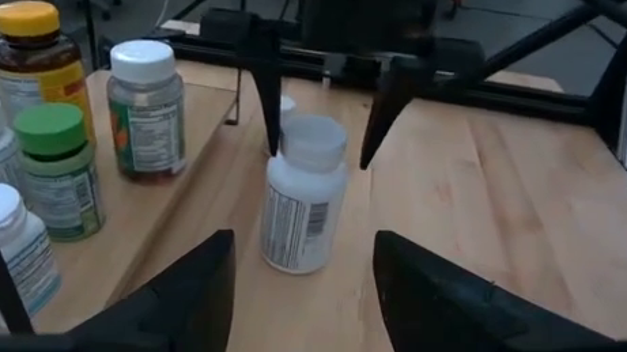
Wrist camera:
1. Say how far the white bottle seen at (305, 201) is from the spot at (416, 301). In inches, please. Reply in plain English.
In the real scene, the white bottle seen at (305, 201) and the spot at (416, 301) are separated by 9.6 inches, point to point.
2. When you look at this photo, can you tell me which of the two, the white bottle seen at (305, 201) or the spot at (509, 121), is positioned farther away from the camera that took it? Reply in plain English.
From the camera's viewpoint, the farther of the white bottle seen at (305, 201) and the spot at (509, 121) is the spot at (509, 121).
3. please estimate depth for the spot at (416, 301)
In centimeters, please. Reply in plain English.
Relative to the camera, the spot at (416, 301) sits at a depth of 8.5 centimeters.
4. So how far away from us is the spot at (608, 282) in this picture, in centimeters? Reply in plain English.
The spot at (608, 282) is at a depth of 45.3 centimeters.
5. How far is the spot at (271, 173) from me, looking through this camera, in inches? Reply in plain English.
From the viewpoint of this photo, the spot at (271, 173) is 13.3 inches away.
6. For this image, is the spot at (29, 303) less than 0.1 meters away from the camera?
nope
